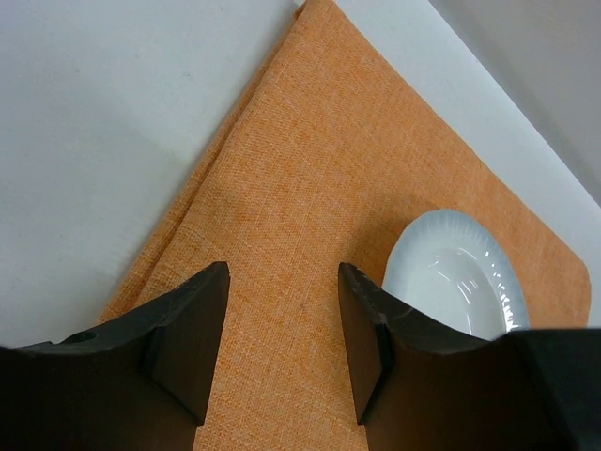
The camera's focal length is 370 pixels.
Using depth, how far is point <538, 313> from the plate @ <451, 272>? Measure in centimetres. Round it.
16
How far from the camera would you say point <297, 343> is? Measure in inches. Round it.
9
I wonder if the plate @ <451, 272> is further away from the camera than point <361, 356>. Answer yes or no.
Yes.
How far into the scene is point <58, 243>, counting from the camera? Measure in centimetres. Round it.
17
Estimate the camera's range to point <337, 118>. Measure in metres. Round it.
0.28
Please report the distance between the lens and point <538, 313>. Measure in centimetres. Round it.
39
